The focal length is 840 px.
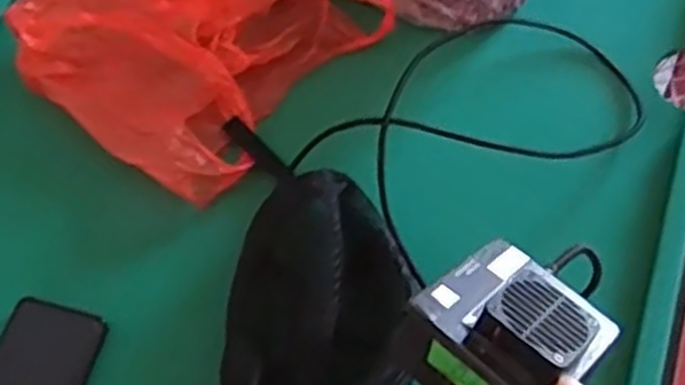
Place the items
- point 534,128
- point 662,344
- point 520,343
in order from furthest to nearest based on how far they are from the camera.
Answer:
point 534,128
point 662,344
point 520,343

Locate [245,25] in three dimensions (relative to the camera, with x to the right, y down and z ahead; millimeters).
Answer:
(-86, -149, 742)

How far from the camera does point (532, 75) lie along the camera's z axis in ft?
2.382

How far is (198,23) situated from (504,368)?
1.658ft

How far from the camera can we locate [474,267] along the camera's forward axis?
0.387 m

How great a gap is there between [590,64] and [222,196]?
0.348m

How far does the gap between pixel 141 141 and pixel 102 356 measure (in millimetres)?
179

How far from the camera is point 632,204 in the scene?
0.676 m

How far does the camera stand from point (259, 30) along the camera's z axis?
0.744 meters

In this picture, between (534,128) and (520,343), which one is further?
(534,128)

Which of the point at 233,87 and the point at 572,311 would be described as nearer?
the point at 572,311

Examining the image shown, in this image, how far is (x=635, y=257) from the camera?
66.0cm

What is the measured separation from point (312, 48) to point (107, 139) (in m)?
0.196

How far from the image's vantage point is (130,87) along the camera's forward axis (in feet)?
2.469

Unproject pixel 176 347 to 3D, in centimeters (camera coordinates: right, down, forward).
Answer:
(-12.4, 11.5, 65.0)

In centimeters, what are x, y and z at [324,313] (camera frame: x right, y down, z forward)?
(-1.2, 8.6, 61.6)

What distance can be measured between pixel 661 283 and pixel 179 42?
0.454 meters

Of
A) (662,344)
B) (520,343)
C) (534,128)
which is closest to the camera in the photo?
(520,343)

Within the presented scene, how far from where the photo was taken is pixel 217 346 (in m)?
0.645

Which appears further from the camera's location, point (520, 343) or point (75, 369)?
point (75, 369)

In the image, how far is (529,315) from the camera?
351 millimetres

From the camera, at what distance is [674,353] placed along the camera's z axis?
0.606 metres

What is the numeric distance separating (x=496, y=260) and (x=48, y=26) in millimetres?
517
